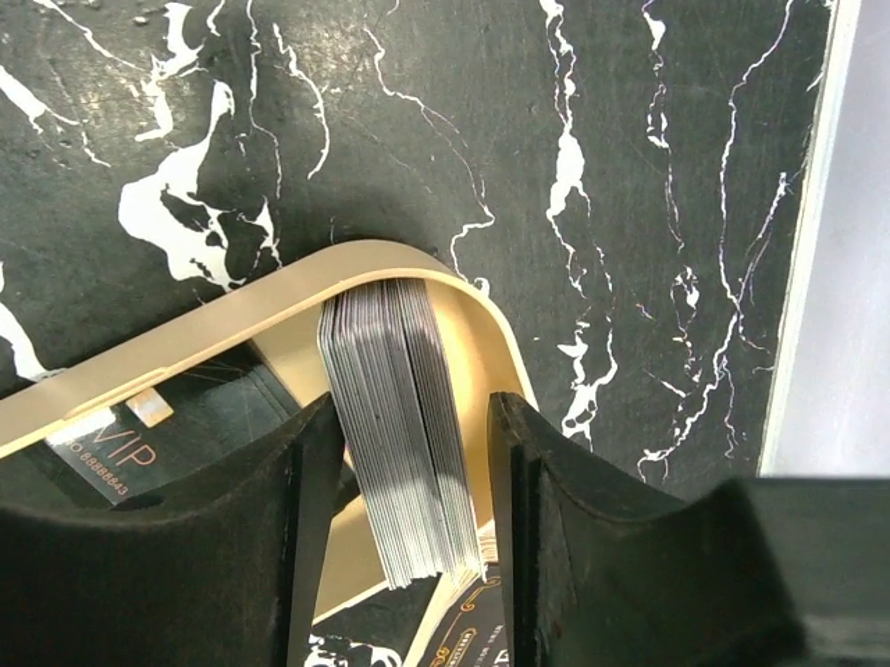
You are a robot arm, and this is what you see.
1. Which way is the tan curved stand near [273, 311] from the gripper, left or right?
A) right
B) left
B
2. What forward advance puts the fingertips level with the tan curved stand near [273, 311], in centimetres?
1.0 centimetres.
